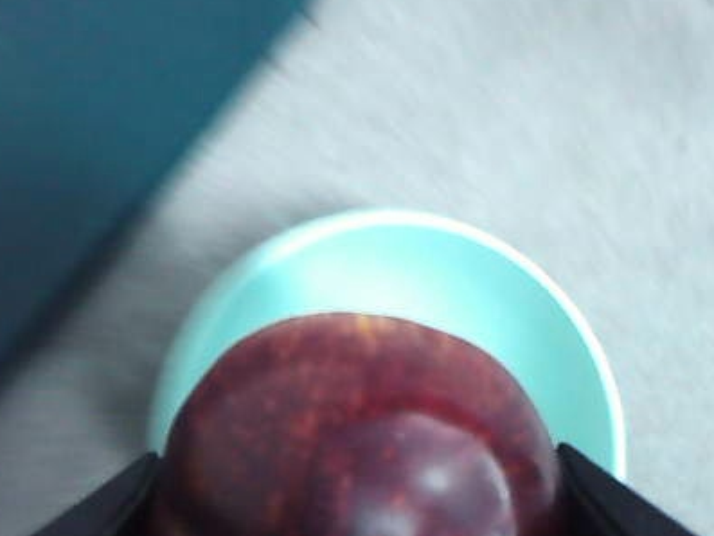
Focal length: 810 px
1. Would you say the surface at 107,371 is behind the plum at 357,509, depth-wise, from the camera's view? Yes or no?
Yes
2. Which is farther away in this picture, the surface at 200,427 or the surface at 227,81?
surface at 227,81
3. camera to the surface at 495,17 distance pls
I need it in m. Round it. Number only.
0.33
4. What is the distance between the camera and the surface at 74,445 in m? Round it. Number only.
0.26
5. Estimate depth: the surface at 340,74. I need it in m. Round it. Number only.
0.31
